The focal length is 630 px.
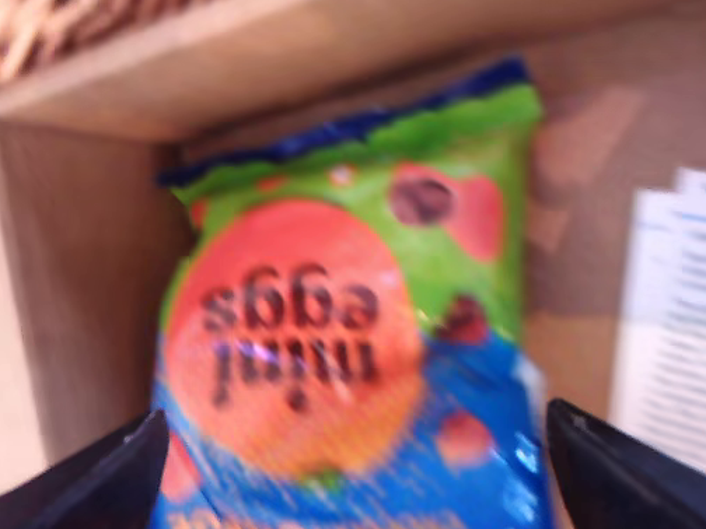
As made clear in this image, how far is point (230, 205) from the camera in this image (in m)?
0.16

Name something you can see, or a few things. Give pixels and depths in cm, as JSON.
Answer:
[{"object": "blue bag", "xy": [352, 391], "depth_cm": 13.6}]

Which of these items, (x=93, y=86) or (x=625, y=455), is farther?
(x=93, y=86)

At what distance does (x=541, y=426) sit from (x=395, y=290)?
0.146 feet

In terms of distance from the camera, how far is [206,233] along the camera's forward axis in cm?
16.4

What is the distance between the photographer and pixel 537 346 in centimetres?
16.1

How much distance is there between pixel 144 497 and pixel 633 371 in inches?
4.40

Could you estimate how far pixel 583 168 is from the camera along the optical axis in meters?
0.15

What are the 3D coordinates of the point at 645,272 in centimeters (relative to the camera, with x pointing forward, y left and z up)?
(14.9, -6.7, -0.2)

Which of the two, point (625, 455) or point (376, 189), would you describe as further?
point (376, 189)

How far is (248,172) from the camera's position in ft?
0.54

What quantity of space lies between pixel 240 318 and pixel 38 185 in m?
0.06

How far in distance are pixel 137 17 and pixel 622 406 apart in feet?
0.47

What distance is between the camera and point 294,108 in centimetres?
18.0

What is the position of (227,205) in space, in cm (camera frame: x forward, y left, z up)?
(16.4, 3.3, 1.5)

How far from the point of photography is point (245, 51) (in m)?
0.13

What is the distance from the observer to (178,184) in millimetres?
178
